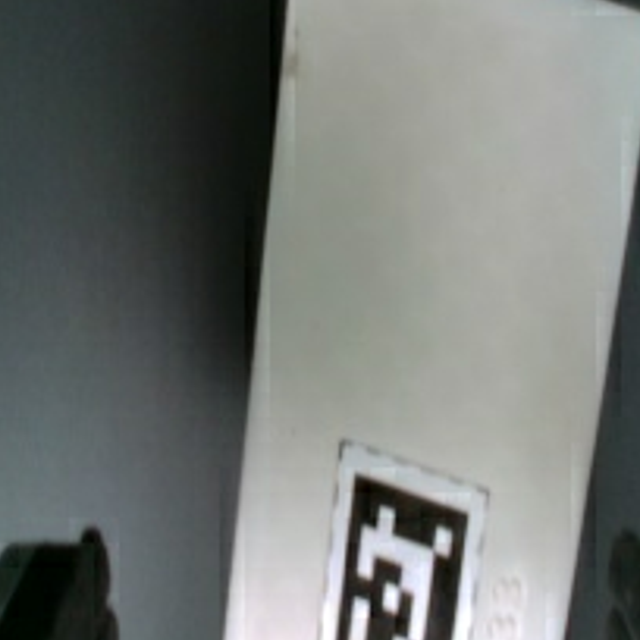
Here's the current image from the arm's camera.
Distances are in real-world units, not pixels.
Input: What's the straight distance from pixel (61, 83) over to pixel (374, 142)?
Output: Taking depth into account, pixel (61, 83) and pixel (374, 142) are 7.1 cm apart.
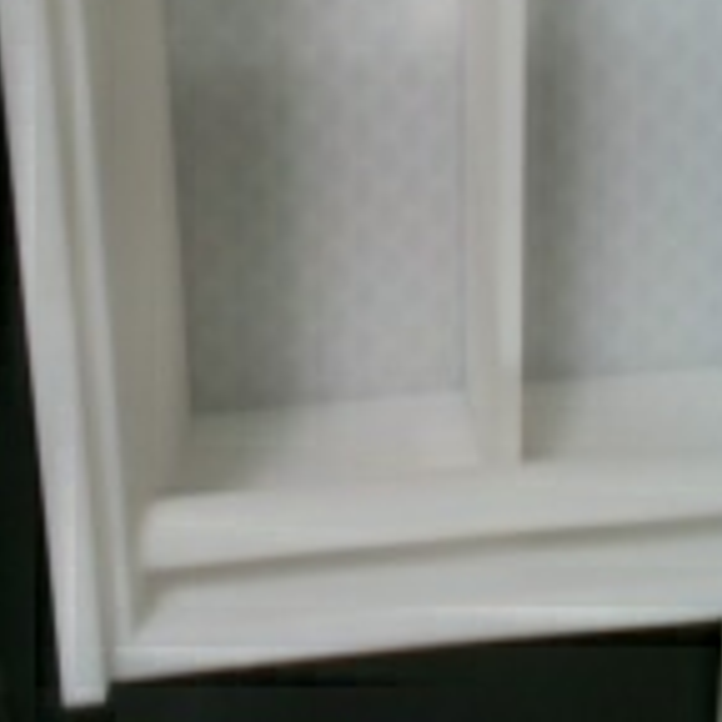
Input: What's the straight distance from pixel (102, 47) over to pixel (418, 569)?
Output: Taking depth into account, pixel (102, 47) and pixel (418, 569) are 6.7 cm apart.
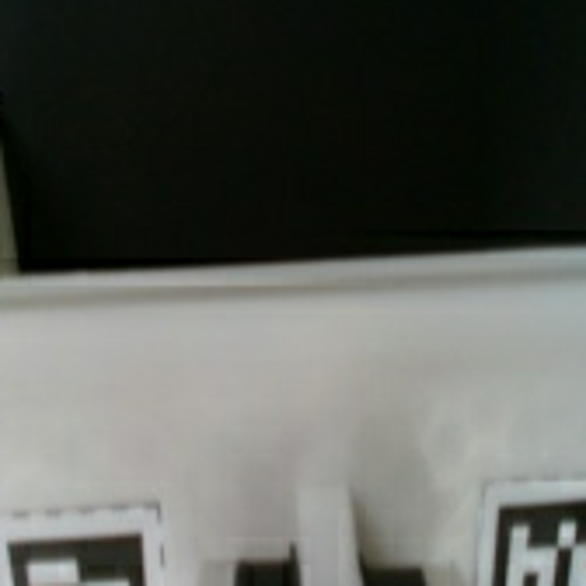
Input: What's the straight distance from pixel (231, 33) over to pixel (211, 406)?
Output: Taking depth into account, pixel (231, 33) and pixel (211, 406) are 4.8 cm apart.
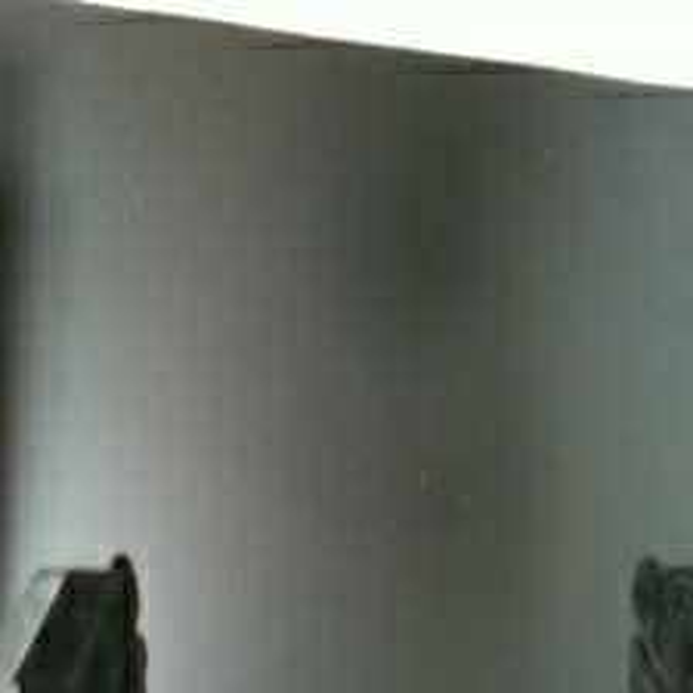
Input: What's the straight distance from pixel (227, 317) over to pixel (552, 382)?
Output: Taking depth into account, pixel (227, 317) and pixel (552, 382) are 8.7 cm apart.
